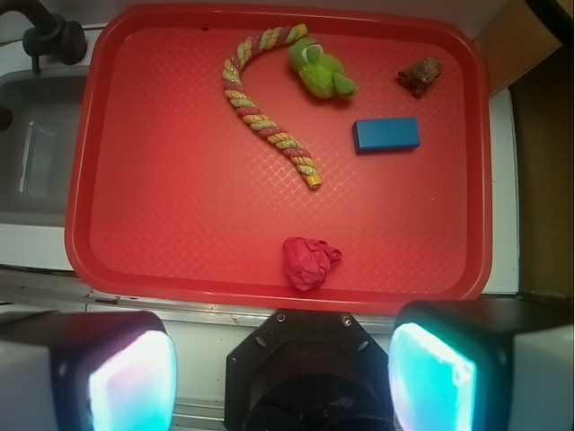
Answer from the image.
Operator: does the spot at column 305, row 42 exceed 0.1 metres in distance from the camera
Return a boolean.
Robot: True
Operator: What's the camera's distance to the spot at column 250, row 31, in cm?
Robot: 31.2 centimetres.
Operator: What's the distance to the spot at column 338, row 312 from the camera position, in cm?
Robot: 27.1 centimetres.
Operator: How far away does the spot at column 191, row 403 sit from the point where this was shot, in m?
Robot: 0.277 metres.
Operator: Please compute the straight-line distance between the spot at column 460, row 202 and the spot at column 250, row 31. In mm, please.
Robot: 284 millimetres.
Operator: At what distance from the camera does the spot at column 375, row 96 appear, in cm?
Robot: 30.3 centimetres.
